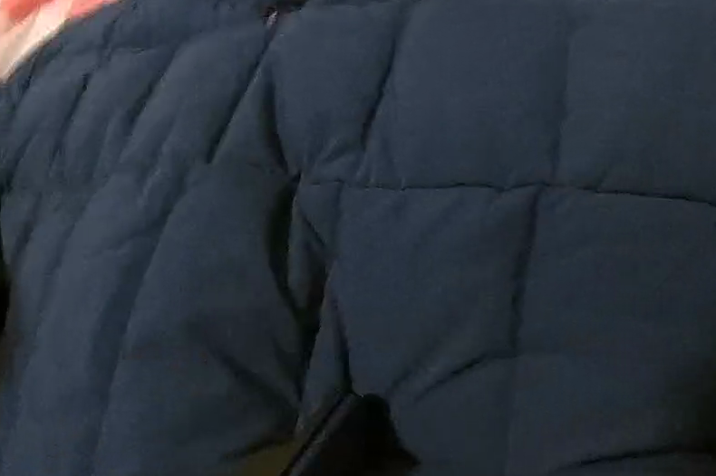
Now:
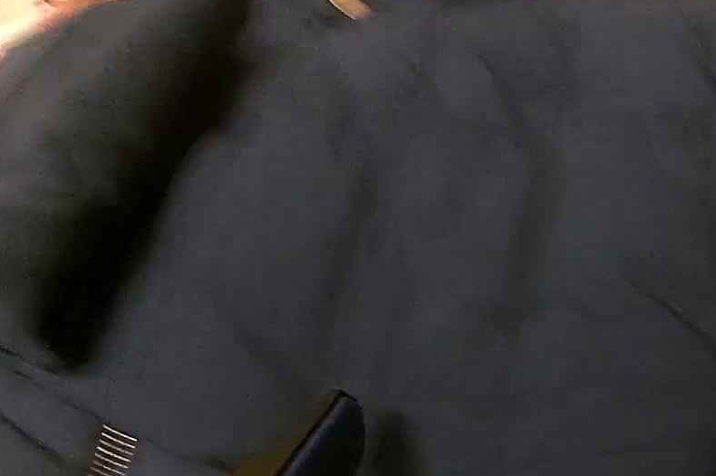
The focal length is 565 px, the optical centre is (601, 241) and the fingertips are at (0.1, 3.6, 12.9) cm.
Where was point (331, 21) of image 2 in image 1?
[292, 7]
